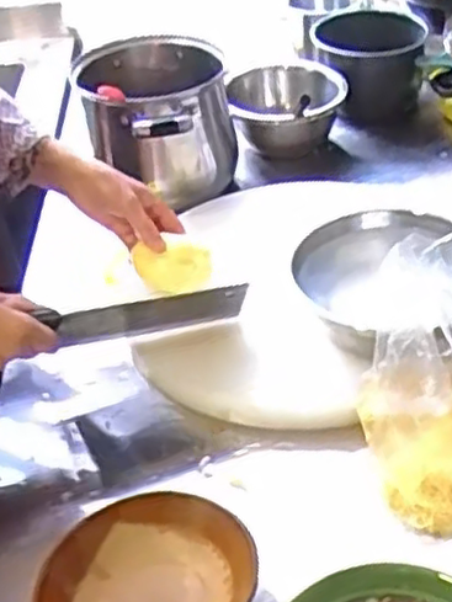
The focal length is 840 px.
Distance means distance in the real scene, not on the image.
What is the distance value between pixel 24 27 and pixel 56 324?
0.979 metres

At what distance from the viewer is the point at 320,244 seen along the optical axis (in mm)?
893

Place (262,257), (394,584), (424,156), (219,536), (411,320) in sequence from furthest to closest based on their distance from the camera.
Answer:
1. (424,156)
2. (262,257)
3. (411,320)
4. (219,536)
5. (394,584)

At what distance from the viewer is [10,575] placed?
72.9 centimetres

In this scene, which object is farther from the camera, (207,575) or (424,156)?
(424,156)

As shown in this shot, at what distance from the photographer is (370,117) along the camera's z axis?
132.4 cm

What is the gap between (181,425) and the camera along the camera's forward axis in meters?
0.850

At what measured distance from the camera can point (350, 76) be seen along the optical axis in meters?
1.259

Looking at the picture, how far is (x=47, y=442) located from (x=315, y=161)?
0.624 metres

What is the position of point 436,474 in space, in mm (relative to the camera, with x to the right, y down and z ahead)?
(183, 151, 704)

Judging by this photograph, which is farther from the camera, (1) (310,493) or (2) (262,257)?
(2) (262,257)

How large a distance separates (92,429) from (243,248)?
1.111ft

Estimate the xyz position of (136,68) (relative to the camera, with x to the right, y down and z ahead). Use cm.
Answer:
(-12.3, -32.6, 121.7)

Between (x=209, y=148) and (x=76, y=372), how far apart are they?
1.192ft

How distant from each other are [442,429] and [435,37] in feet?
2.497

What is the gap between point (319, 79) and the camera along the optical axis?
48.57 inches

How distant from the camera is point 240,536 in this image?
0.653 m

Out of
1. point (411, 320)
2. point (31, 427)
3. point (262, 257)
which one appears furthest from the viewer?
point (262, 257)

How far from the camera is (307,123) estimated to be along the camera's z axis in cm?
116.7

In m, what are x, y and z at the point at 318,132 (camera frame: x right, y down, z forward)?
(0.132, -0.238, 1.187)

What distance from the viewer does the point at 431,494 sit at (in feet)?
2.289

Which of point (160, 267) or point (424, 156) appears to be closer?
point (160, 267)

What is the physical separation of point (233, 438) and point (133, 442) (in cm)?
10.2
